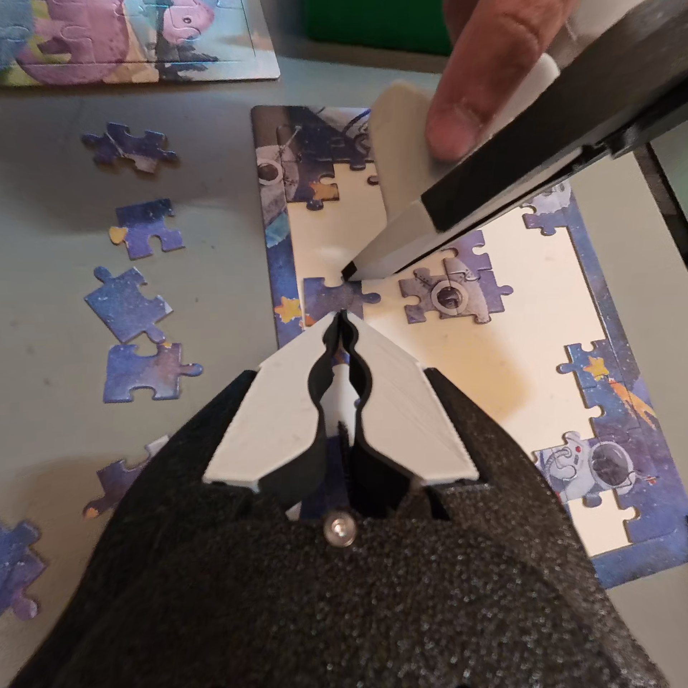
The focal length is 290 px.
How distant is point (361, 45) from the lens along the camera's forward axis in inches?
8.19

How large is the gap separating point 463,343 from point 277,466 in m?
0.136

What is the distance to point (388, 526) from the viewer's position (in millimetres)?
52

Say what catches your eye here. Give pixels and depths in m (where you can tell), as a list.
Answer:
- puzzle board (468, 388)
- puzzle tray (528, 335): 0.176 m

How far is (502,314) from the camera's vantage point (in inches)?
6.94

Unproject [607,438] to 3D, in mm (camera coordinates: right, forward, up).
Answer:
(153, 167, -54)

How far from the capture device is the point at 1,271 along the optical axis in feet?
0.455

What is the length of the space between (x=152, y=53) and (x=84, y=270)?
14.9 centimetres

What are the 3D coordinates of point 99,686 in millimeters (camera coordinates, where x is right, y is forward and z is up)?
(-31, 36, -43)

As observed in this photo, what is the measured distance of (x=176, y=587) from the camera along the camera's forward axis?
0.044 m

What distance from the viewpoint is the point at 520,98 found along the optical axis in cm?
8.6

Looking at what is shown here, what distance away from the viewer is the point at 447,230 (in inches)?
3.84

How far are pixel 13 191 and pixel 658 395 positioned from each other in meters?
0.382

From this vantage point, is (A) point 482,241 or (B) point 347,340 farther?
(A) point 482,241

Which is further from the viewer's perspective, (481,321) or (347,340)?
(481,321)

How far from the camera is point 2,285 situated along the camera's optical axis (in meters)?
0.138

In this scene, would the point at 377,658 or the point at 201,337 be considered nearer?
the point at 377,658

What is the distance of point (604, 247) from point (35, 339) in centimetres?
33.8
